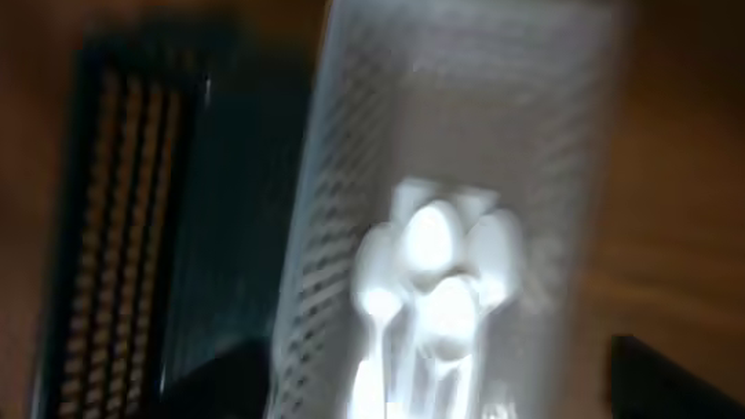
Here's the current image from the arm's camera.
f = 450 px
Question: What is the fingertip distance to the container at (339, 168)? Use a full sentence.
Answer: The container lies roughly 188 millimeters from the fingertips.

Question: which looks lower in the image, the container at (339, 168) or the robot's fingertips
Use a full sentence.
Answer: The robot's fingertips are lower in the image.

